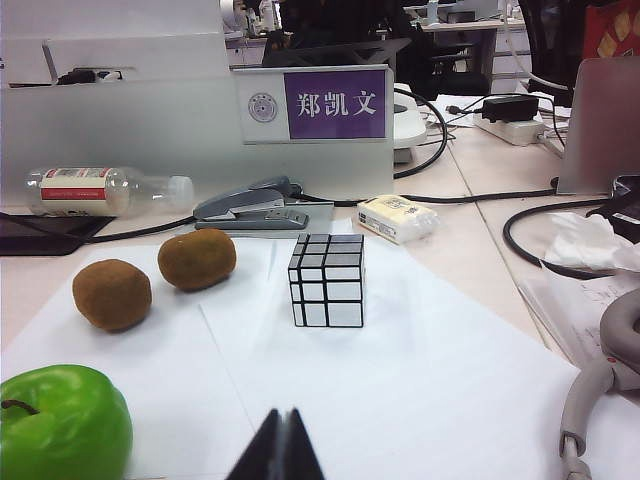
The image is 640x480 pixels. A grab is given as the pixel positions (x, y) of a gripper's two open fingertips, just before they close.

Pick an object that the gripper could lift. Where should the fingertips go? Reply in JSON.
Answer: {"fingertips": [[69, 300], [158, 305]]}

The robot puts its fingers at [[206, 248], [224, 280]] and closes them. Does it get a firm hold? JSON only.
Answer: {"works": true}

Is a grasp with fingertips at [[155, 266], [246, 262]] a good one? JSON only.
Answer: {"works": true}

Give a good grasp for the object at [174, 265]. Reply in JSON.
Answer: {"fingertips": [[154, 267], [245, 266]]}

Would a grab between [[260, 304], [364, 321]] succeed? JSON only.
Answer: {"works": false, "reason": "slips"}

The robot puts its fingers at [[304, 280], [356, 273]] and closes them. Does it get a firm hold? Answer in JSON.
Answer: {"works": false, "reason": "too_narrow"}

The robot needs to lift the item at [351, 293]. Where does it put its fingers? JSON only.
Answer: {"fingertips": [[284, 280], [376, 281]]}

